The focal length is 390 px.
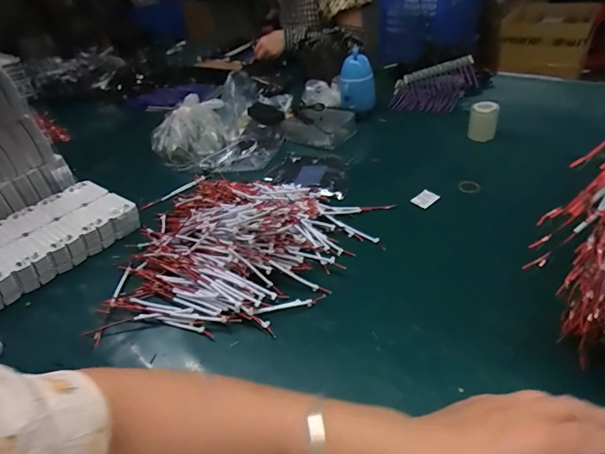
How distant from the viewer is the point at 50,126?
3.353ft

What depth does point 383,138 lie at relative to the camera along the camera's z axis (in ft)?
2.801

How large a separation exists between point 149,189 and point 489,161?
68.6 centimetres

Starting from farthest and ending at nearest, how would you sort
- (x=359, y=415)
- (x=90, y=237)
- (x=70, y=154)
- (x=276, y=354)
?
(x=70, y=154)
(x=90, y=237)
(x=276, y=354)
(x=359, y=415)

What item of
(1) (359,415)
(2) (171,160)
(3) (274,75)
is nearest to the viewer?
(1) (359,415)

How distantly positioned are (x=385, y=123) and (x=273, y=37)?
1.961ft

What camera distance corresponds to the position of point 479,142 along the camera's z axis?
0.781m

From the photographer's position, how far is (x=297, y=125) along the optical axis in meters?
0.879

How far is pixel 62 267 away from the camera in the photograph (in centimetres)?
58.9

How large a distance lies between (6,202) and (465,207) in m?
0.764

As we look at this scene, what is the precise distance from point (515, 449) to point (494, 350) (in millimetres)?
199

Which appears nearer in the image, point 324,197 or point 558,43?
point 324,197

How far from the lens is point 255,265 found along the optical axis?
0.523 metres

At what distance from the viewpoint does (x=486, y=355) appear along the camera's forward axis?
42.4 cm

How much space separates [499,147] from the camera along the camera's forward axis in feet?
2.506

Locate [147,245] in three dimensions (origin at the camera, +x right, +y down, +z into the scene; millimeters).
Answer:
(-243, 29, 612)

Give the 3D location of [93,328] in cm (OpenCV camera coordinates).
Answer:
(-26.9, 13.0, 50.4)

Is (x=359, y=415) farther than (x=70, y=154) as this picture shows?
No

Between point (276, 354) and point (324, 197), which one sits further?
point (324, 197)

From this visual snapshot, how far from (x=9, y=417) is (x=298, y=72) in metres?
0.951

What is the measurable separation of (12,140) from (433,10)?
6.989 ft

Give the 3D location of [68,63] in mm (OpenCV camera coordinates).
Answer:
(-683, -477, 1142)

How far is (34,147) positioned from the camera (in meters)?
0.673
